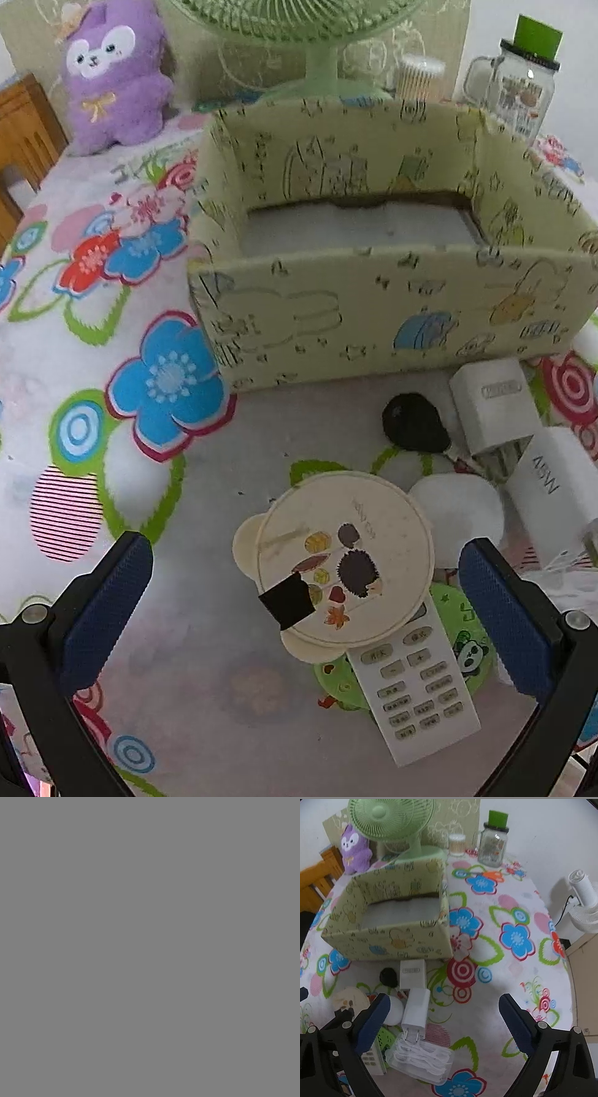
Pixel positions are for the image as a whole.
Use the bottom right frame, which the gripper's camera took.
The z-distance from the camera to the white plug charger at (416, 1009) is 15.3 cm.
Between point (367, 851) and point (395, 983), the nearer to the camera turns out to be point (395, 983).
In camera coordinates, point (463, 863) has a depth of 38.4 cm.
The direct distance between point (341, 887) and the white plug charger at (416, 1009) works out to 50.3 cm.
